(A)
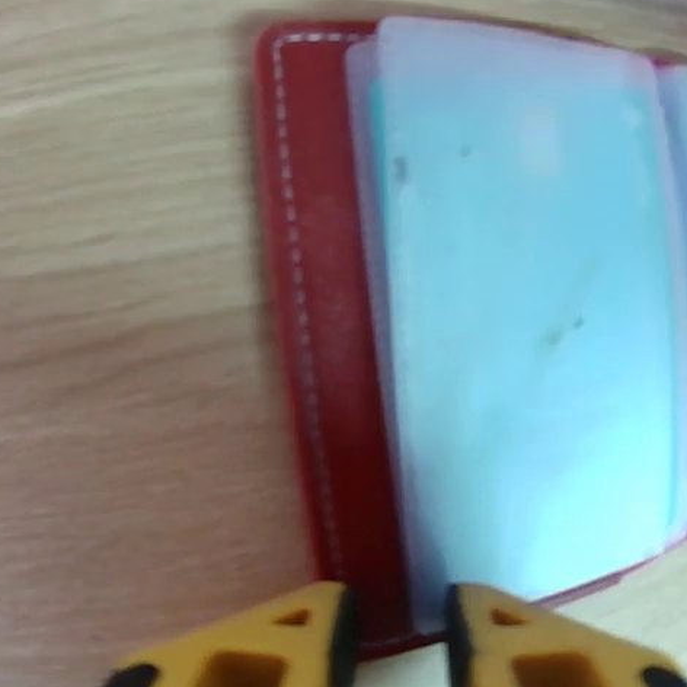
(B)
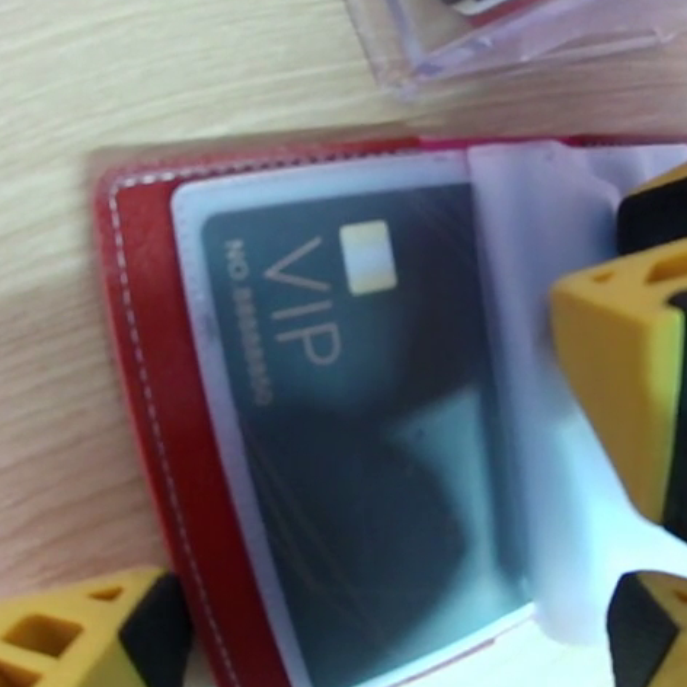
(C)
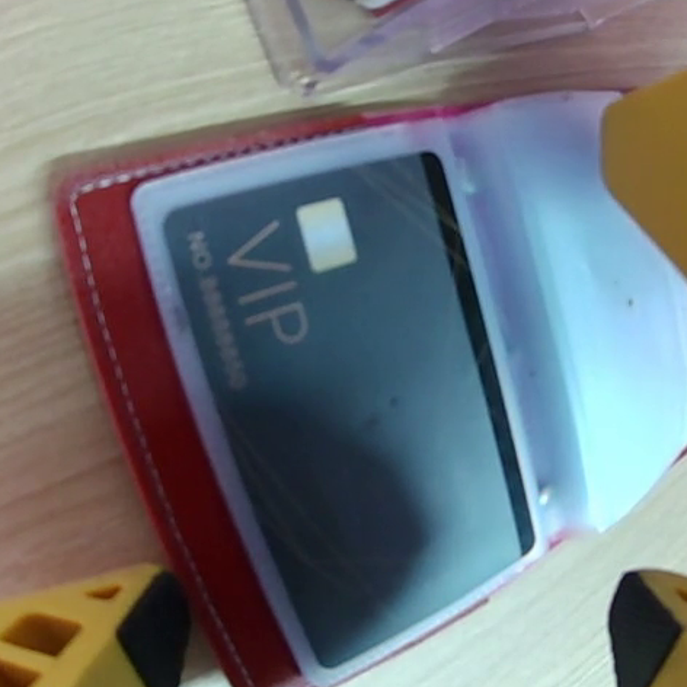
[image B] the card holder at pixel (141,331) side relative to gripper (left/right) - left
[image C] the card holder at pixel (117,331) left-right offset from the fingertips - left 0.044 metres
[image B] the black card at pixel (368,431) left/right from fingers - left 0.006 metres
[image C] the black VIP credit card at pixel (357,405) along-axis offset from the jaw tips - 0.025 metres
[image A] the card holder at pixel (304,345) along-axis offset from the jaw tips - 0.018 metres
